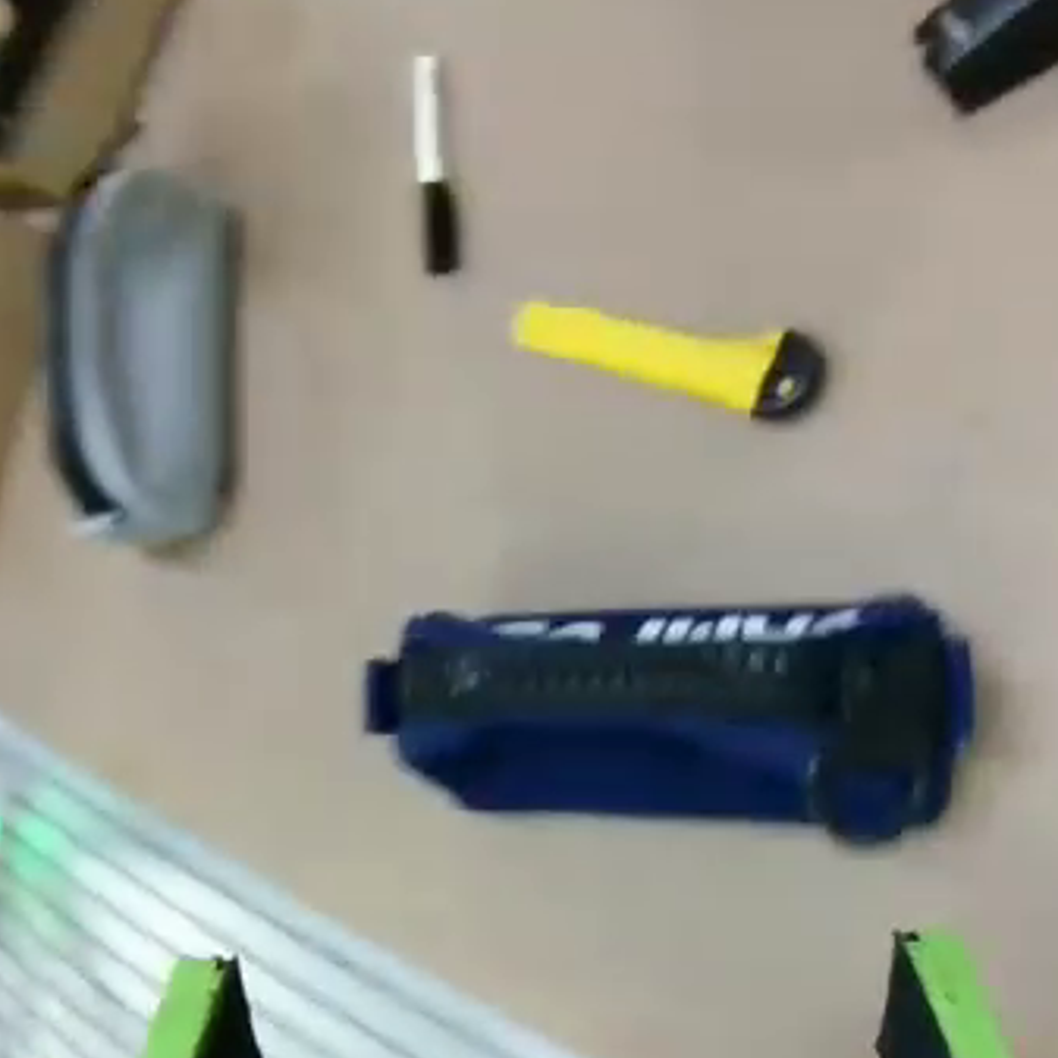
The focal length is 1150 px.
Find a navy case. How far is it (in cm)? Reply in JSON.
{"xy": [673, 714], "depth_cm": 35.7}
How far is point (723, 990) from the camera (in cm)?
42.4
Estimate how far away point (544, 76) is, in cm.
51.7
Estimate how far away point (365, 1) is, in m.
0.591
